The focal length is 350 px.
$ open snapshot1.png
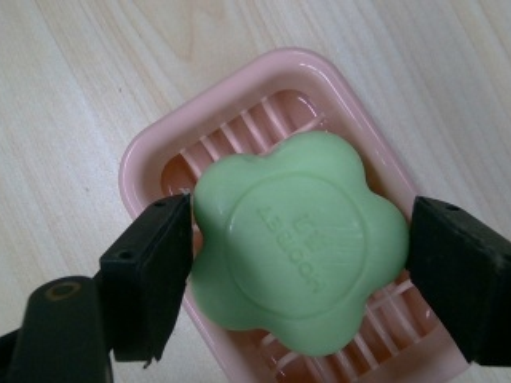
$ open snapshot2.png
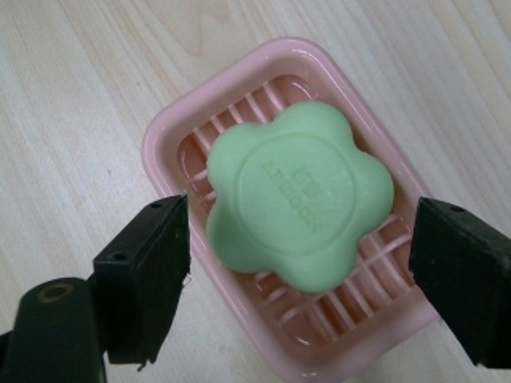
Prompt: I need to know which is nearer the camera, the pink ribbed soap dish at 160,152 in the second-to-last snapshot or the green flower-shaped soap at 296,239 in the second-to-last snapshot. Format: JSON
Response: {"result": "green flower-shaped soap"}

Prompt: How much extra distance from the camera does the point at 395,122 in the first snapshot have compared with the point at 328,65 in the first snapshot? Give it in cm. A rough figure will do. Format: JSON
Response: {"result_cm": 3}

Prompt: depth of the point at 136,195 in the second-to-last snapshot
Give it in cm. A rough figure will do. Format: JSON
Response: {"result_cm": 12}

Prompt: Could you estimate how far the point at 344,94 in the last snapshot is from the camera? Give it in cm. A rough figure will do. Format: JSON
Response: {"result_cm": 13}

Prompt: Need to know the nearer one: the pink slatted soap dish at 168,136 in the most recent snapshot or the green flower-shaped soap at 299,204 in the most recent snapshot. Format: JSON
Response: {"result": "green flower-shaped soap"}

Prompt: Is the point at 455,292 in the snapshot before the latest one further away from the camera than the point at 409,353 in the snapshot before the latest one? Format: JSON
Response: {"result": false}

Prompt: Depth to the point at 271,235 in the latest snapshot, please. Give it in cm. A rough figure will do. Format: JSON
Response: {"result_cm": 11}

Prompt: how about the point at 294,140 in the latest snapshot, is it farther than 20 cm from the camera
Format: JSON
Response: {"result": false}

